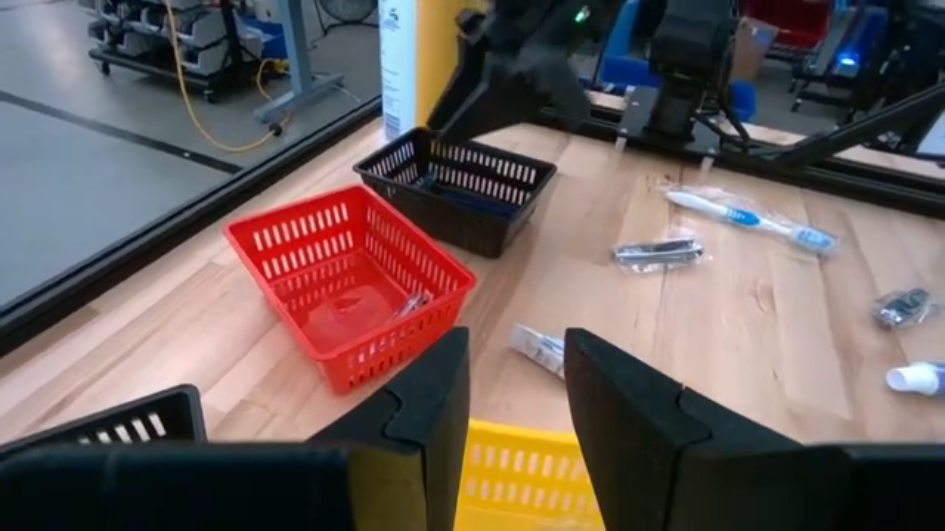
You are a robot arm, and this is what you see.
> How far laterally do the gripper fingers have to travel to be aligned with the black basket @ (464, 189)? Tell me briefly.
I'd say 0.024 meters to the left.
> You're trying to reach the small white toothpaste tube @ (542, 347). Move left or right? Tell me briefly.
Right, judging by the image.
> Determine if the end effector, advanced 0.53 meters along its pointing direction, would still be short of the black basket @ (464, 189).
no
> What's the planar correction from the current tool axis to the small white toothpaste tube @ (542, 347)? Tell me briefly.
Move 0.032 meters to the right and 0.099 meters down.
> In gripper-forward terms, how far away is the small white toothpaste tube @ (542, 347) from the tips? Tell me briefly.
0.181 meters more.
